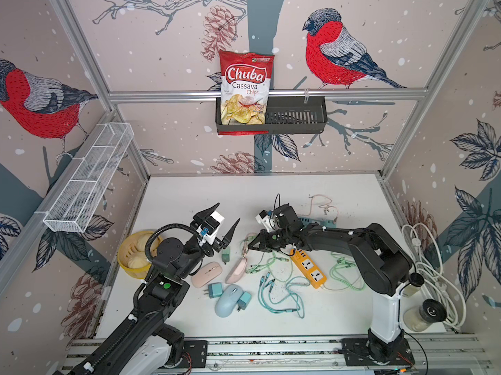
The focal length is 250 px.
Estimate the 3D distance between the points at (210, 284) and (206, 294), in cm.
3.5
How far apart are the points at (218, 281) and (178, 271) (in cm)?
35.8
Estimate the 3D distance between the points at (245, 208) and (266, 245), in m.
0.350
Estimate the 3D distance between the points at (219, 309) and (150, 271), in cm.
33.3
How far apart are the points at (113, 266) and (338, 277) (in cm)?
86.1
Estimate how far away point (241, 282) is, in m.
0.891
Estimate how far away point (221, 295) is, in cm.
83.8
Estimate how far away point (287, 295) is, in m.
0.854
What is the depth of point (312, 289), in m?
0.875
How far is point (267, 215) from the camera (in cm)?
89.5
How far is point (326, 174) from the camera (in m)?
1.277
